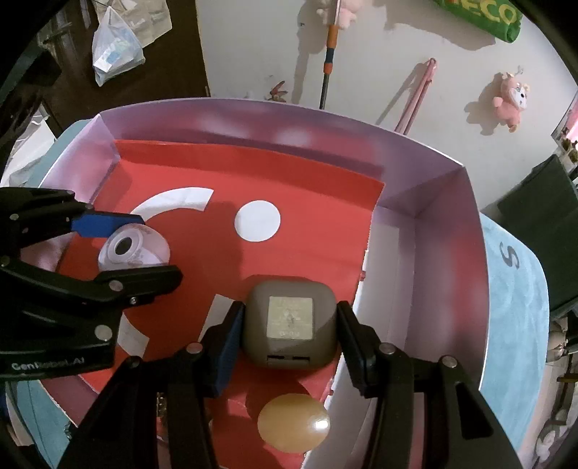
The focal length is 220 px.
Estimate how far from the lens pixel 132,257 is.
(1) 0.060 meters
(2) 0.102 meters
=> 2
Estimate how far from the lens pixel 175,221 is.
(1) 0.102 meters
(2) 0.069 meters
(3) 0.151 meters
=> 3
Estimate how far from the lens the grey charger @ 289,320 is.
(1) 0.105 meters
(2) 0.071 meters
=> 1
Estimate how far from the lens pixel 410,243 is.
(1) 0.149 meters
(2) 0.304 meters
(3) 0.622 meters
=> 1
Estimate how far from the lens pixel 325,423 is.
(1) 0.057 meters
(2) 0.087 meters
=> 2
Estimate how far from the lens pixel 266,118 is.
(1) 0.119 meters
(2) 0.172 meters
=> 1
